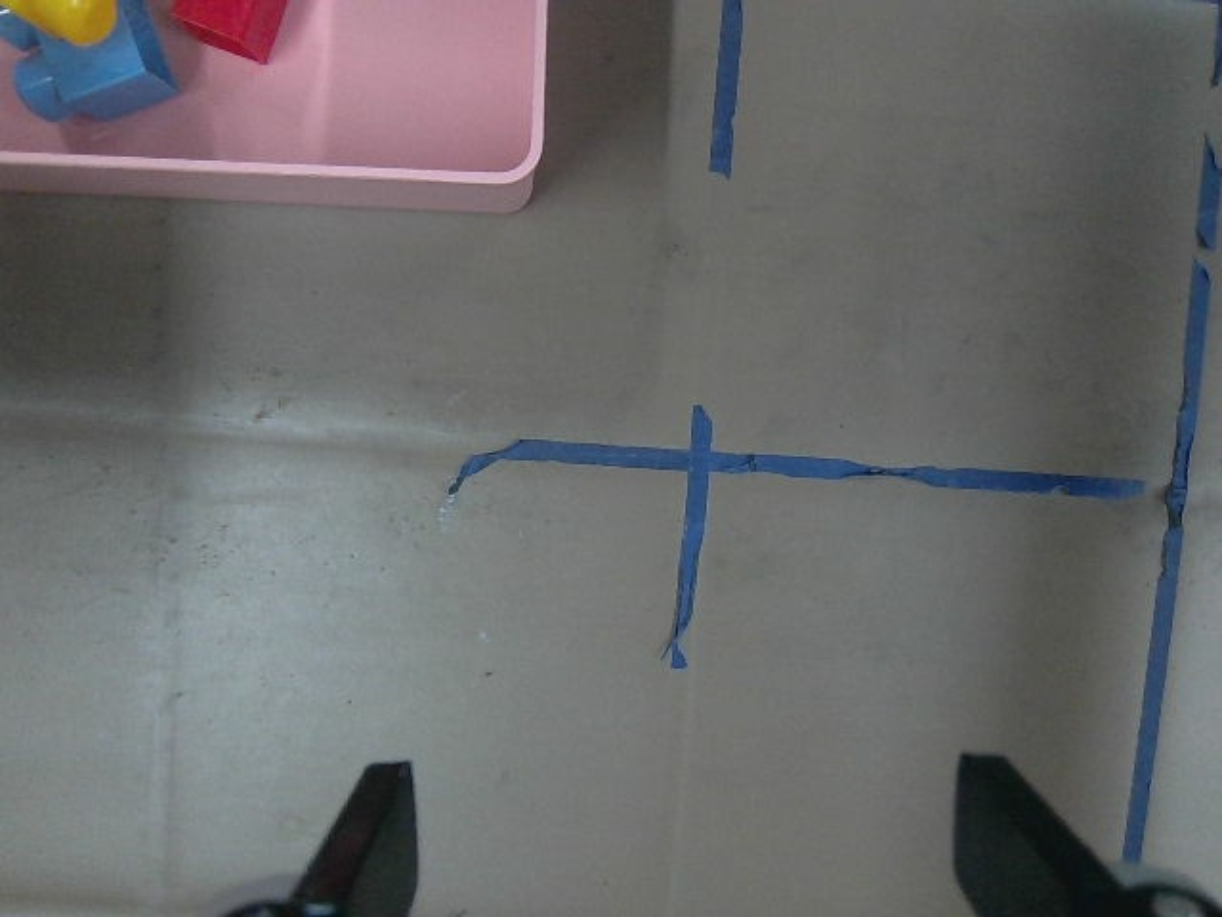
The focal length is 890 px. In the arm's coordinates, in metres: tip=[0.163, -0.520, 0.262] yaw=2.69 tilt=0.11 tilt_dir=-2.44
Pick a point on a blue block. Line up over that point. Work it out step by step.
Blue block: pixel (104, 81)
Going straight down, the gripper lands at: (618, 573)
Gap right in the image ≈ -0.210 m
Gap up in the image ≈ 0.215 m
Image right, in the arm's axes = (cos(yaw), sin(yaw)) = (cos(2.69), sin(2.69)) = (-0.900, 0.436)
Image up, in the arm's axes = (-sin(yaw), cos(yaw)) = (-0.436, -0.900)
Move = gap right * image right + gap up * image up = -0.210 * (-0.900, 0.436) + 0.215 * (-0.436, -0.900) = (0.095, -0.285) m
New position = tip + move = (0.163, -0.520) + (0.095, -0.285) = (0.258, -0.805) m
Length of the move = sqrt(0.095^2 + (-0.285)^2) = 0.300 m
Lined up already (within 0.02 m)? 0.300 >= 0.02, so no
